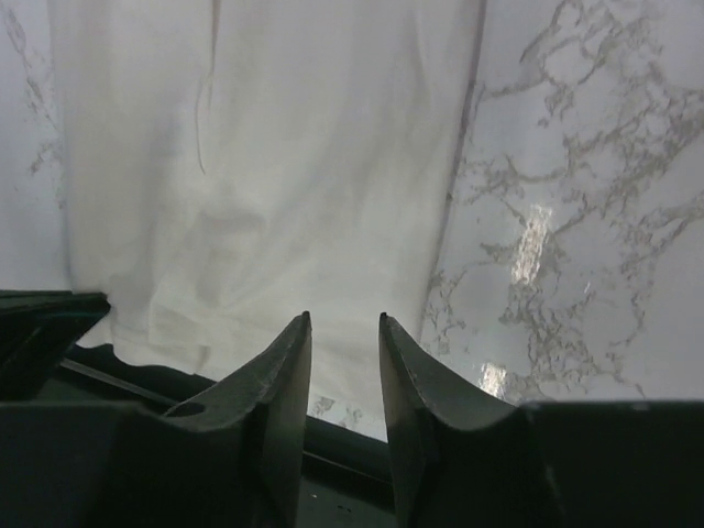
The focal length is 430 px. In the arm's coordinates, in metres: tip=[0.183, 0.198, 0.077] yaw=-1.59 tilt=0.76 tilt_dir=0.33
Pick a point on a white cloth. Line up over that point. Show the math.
White cloth: at (260, 147)
Going straight down, the gripper lands at: (385, 288)
Gap right in the picture ≈ -0.062 m
Gap up in the picture ≈ 0.067 m
Picture right, in the arm's axes = (cos(yaw), sin(yaw)) = (cos(-1.59), sin(-1.59)) = (-0.019, -1.000)
Picture up, in the arm's axes = (-sin(yaw), cos(yaw)) = (1.000, -0.019)
Move = gap right * picture right + gap up * picture up = -0.062 * (-0.019, -1.000) + 0.067 * (1.000, -0.019) = (0.068, 0.061) m
Goal = tip + move = (0.183, 0.198) + (0.068, 0.061) = (0.251, 0.259) m
Length of the move = sqrt(0.068^2 + 0.061^2) = 0.091 m
Already lined up (within 0.02 m)? 0.091 >= 0.02, so no
